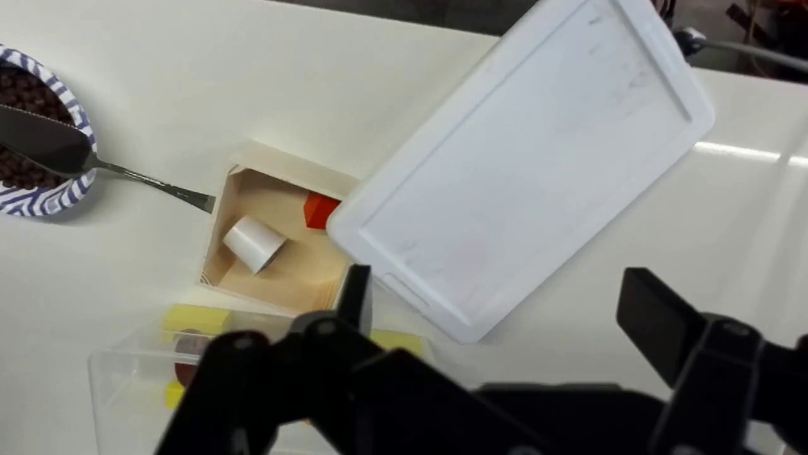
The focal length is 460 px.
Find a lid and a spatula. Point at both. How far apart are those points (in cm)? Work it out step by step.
Lid: at (524, 163), depth ≈ 41.3 cm
Spatula: at (50, 142), depth ≈ 39.6 cm
Difference in the image plane ≈ 41.0 cm
Depth difference = 41.3 − 39.6 = 1.7 cm
Total distance = √(difference in the image plane² + depth difference²) = √(41.0² + 1.7²) = 41.0 cm
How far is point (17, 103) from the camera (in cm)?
41.2
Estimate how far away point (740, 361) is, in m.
0.096
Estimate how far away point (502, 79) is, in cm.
38.1
